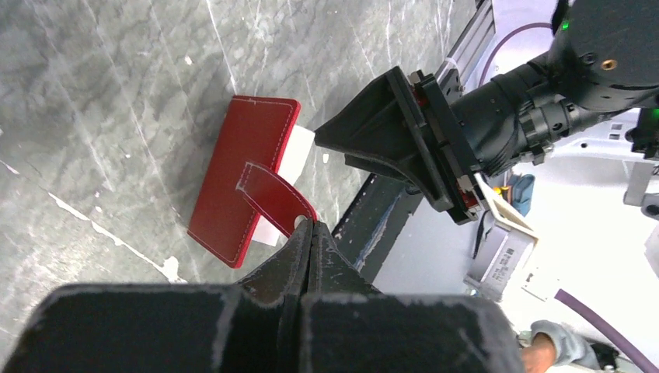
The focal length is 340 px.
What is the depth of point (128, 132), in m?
0.207
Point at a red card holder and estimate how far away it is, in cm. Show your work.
Location: (259, 120)
Edges: (211, 252), (268, 98)
Span in the image = sqrt((268 - 211)^2 + (252 - 98)^2) = 164 px
Actual span: about 11.1 cm
Depth = focal length * actual span / span in the image = 340 * 11.1 / 164 = 23.0 cm
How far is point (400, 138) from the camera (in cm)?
22.5
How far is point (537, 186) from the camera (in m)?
1.000
